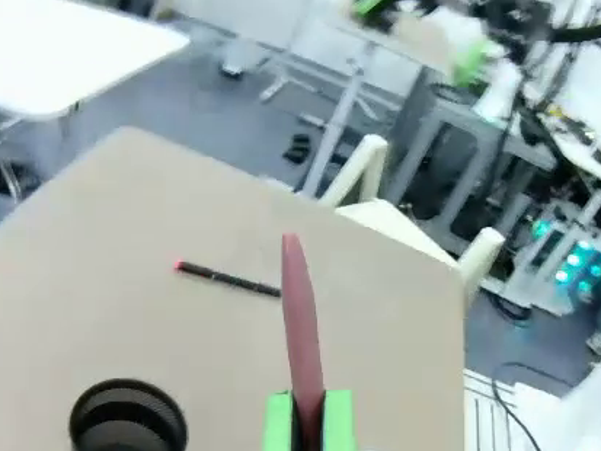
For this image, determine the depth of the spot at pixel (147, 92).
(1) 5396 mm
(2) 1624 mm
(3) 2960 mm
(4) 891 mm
3
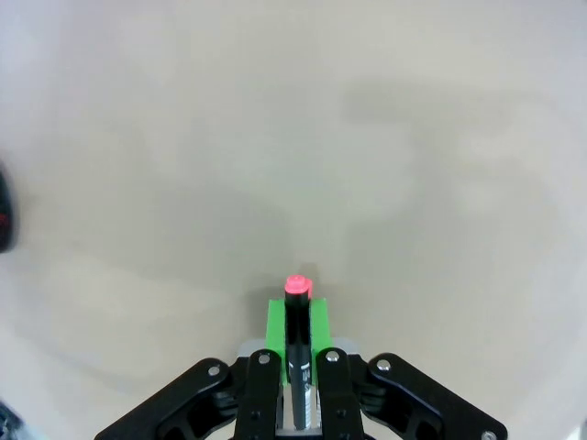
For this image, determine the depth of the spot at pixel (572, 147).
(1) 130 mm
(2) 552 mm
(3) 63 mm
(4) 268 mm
1
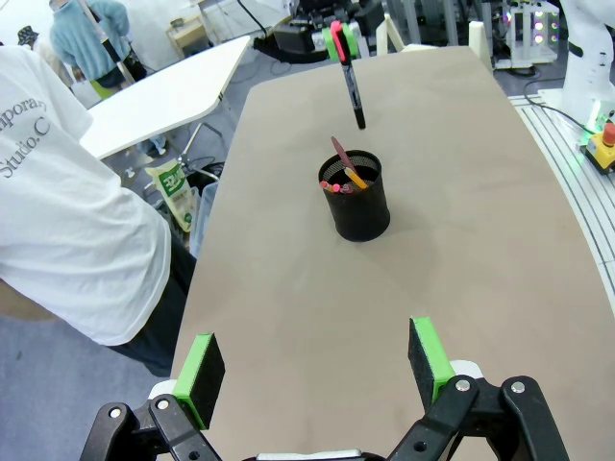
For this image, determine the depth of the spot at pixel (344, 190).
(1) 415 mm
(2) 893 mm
1
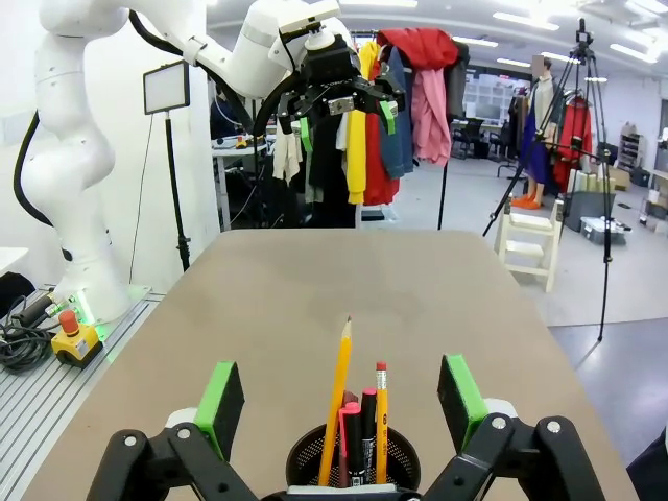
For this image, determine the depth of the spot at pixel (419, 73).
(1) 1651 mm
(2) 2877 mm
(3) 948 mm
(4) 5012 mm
1
